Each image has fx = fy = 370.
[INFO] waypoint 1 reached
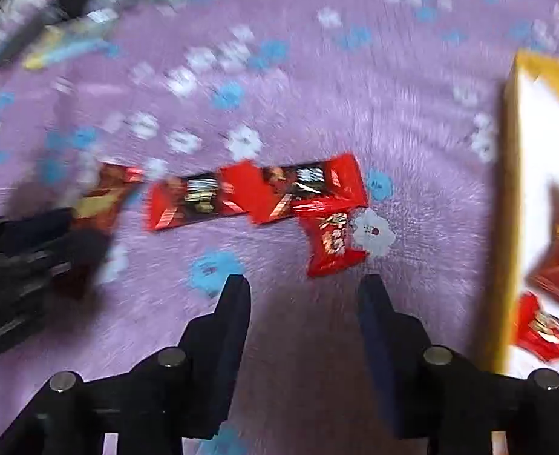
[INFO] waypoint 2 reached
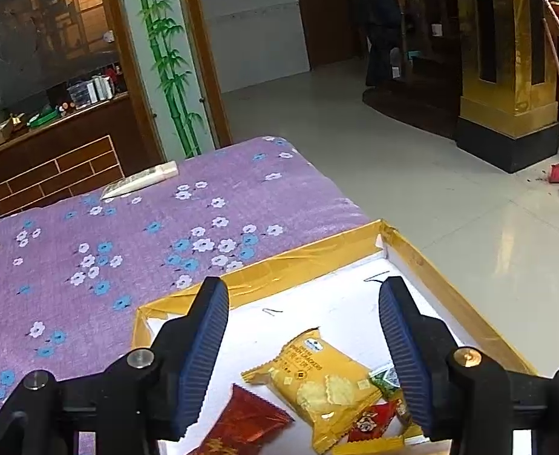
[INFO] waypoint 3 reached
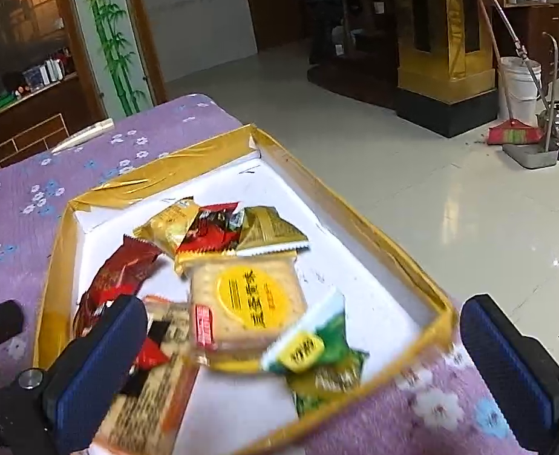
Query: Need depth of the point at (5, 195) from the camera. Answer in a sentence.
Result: That's 52.1 cm.
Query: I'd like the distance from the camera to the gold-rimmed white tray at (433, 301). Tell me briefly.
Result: 17.5 cm, roughly.
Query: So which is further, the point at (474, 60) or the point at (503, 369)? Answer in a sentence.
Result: The point at (474, 60) is further away.
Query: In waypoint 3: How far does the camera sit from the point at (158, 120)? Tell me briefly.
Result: Roughly 63.4 cm from the viewpoint.
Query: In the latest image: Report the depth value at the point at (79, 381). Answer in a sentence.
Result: The depth is 7.1 cm.
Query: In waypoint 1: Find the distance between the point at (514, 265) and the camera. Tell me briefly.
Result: Roughly 12.8 cm.
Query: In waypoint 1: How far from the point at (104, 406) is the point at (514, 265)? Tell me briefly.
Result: Just about 14.8 cm.
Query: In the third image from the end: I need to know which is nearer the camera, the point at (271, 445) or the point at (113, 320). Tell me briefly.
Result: The point at (271, 445), it seems.
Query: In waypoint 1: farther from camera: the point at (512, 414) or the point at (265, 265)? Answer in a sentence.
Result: My answer is the point at (265, 265).
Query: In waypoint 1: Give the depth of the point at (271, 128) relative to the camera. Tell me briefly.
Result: Maybe 23.2 cm.
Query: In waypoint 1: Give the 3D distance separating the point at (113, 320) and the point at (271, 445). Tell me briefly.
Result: Just about 10.0 cm.
